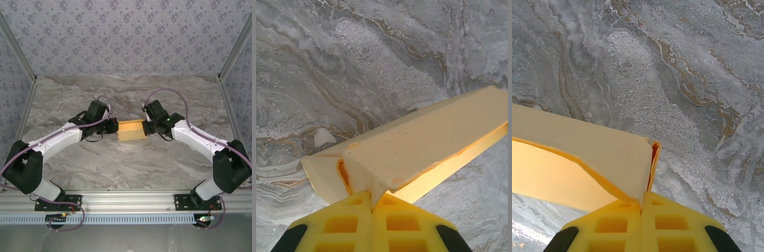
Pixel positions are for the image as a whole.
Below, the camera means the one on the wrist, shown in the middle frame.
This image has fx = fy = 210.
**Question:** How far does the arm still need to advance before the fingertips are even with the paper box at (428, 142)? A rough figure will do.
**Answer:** 0.02 meters.

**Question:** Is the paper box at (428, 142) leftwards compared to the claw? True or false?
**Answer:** False.

